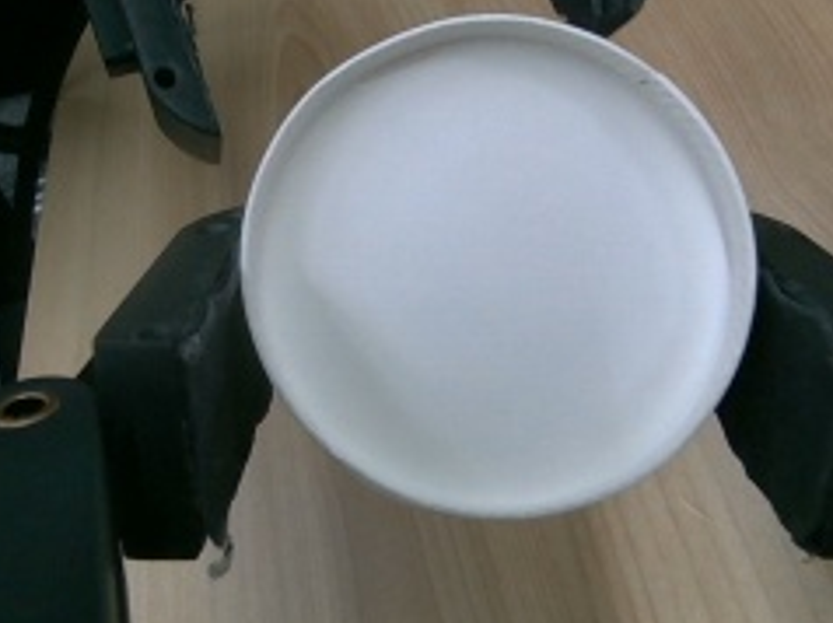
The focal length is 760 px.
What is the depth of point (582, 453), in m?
0.08
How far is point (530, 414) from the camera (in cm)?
7.8
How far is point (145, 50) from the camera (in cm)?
12.1
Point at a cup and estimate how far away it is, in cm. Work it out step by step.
Location: (495, 281)
Opposite edges: (321, 443), (675, 89)
Size in the image = √((675 − 321)² + (443 − 89)²) = 501 px
Physical size ≈ 5.2 cm
Distance from the camera = focal length × physical size ÷ size in the image = 760 × 5.2 ÷ 501 = 7.9 cm
